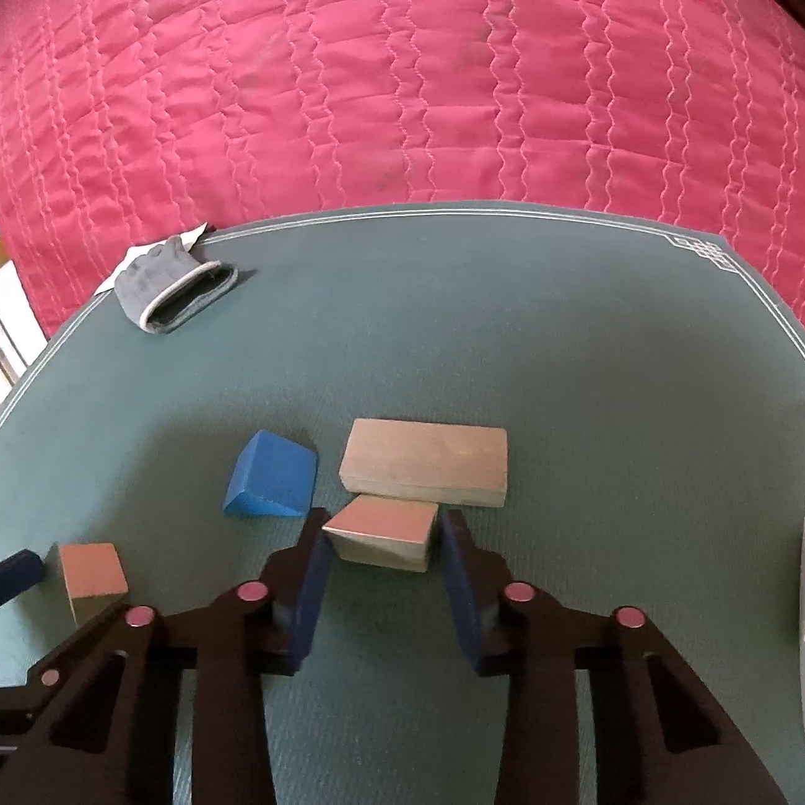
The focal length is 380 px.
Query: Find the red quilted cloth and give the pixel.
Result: (x=413, y=104)
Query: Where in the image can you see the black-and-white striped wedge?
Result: No black-and-white striped wedge in view, so I can't say.
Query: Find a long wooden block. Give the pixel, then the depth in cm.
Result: (x=426, y=462), 13 centimeters
